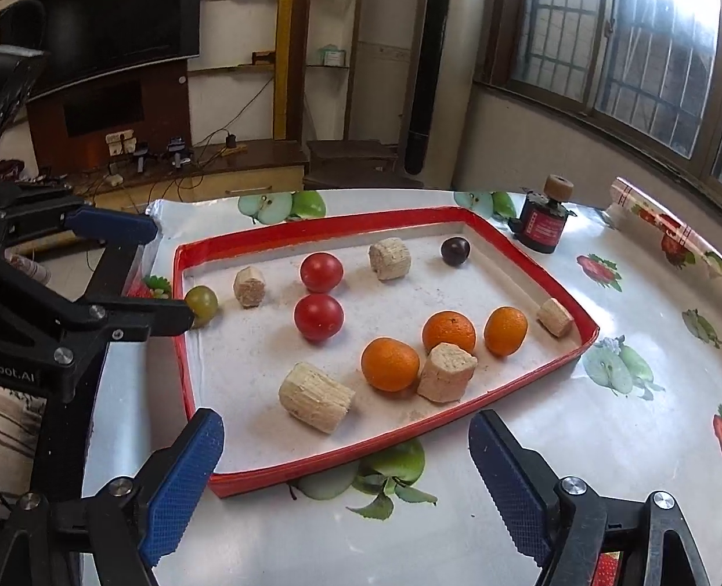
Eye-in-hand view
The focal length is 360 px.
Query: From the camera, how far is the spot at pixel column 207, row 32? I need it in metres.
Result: ~1.42 m
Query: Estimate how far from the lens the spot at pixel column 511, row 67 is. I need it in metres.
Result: ~1.69 m
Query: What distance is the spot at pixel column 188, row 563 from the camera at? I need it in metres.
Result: ~0.12 m
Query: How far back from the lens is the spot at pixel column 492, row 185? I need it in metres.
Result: ~1.92 m
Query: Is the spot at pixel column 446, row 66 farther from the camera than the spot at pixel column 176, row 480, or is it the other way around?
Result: The spot at pixel column 446, row 66
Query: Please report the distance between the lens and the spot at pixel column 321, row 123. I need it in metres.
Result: ~1.98 m
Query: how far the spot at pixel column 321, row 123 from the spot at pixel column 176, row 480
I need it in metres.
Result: ~2.20 m
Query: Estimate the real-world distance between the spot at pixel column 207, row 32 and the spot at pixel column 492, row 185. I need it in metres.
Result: ~1.83 m
